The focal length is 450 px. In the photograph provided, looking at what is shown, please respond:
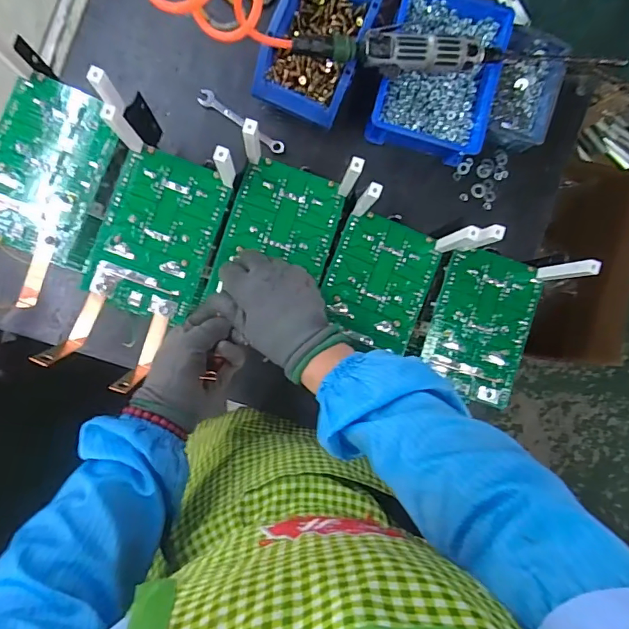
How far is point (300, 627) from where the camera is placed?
7.85 inches

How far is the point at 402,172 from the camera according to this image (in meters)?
0.631

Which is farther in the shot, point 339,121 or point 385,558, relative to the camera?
point 339,121

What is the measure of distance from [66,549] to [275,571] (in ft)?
0.610

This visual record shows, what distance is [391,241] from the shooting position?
0.496 m

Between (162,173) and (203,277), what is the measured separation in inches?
4.53

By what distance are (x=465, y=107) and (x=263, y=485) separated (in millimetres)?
535

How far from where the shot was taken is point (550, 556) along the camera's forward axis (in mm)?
244

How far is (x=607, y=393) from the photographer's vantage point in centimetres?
141.6

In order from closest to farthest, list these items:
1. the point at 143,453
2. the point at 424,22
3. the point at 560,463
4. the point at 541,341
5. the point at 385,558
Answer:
the point at 385,558 → the point at 143,453 → the point at 424,22 → the point at 541,341 → the point at 560,463

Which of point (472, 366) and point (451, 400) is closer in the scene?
point (451, 400)

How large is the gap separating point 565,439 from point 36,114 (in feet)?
5.042

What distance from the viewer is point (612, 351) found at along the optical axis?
3.530ft

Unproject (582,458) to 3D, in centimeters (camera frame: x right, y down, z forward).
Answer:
(83.0, 44.5, 139.7)

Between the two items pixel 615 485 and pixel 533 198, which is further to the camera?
pixel 615 485

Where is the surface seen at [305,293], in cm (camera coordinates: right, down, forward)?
(-0.8, -2.0, 43.2)

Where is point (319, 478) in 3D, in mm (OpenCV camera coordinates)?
(5, 165, 455)

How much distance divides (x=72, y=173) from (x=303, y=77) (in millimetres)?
304

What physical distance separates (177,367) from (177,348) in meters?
0.026

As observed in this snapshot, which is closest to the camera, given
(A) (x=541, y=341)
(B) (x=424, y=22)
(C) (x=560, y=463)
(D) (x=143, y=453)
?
(D) (x=143, y=453)

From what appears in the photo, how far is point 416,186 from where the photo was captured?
0.635 meters

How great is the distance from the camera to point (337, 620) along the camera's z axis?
19.2 centimetres

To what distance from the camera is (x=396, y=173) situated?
62.9 cm
